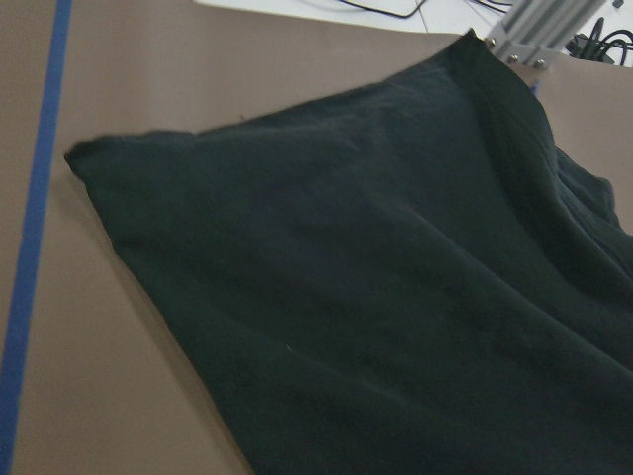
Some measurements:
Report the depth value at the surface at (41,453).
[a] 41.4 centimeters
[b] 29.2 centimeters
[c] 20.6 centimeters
c
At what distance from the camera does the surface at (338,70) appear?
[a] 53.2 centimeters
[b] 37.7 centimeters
b
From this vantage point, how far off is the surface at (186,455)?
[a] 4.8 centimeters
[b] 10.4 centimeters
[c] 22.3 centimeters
c
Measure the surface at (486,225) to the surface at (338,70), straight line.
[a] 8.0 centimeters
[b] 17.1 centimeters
b
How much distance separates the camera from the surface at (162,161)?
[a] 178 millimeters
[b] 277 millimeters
b
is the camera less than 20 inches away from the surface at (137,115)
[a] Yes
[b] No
a
